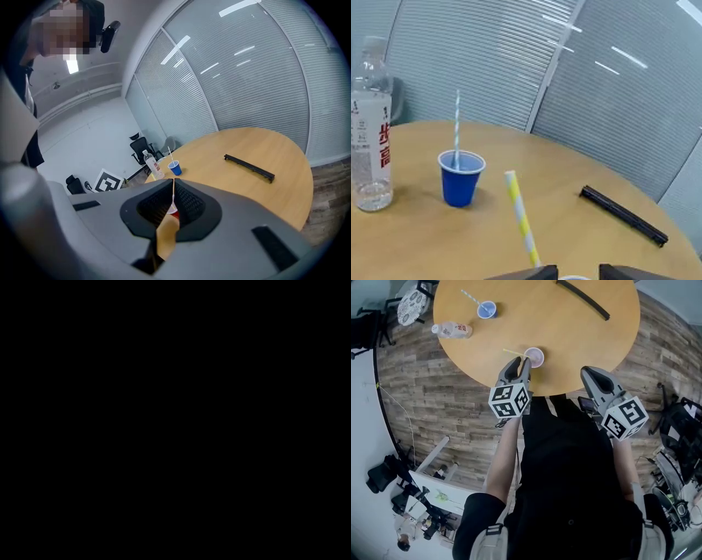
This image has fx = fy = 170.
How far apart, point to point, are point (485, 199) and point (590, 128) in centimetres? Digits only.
81
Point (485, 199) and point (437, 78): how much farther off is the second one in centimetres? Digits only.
74
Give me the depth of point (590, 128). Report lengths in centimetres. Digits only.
99
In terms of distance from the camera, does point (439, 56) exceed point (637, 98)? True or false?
True
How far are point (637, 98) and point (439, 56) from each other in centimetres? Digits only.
117
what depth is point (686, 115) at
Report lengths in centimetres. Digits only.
84
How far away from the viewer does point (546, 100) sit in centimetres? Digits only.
100
